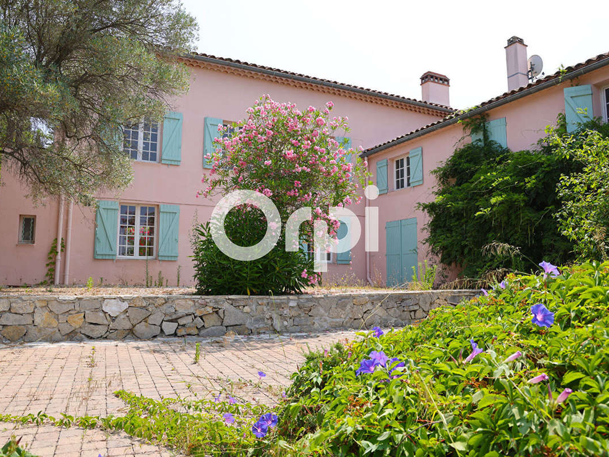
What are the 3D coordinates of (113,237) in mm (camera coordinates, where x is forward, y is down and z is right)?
(10703, 221, -4796)

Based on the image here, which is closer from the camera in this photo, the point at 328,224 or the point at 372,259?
the point at 328,224

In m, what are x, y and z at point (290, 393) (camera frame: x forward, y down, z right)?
(2.10, 0.80, -0.07)

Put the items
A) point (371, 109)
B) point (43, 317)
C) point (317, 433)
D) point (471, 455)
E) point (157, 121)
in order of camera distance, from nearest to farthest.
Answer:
point (471, 455) < point (317, 433) < point (43, 317) < point (157, 121) < point (371, 109)

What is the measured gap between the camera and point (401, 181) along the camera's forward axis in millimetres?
13370

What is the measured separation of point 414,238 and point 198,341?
26.4ft

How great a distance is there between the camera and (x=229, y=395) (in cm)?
301

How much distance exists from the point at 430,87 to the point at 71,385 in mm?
15398

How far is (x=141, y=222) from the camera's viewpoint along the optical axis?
11316 mm

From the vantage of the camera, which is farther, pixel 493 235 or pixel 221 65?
pixel 221 65

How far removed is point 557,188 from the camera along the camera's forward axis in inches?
303

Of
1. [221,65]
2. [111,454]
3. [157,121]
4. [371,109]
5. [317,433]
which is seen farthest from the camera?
[371,109]

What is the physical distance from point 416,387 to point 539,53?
50.5 feet

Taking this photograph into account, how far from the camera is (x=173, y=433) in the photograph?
2.29 meters

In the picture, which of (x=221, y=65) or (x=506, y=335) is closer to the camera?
(x=506, y=335)

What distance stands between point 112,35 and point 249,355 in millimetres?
6416

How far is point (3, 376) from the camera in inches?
148

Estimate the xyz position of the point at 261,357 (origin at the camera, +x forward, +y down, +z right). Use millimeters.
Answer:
(4733, 1422, -472)

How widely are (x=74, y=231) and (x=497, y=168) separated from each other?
33.2 ft

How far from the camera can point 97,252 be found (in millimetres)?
10539

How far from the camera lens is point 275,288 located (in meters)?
7.13

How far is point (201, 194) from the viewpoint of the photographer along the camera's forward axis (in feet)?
26.3

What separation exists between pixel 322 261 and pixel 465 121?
5.36m
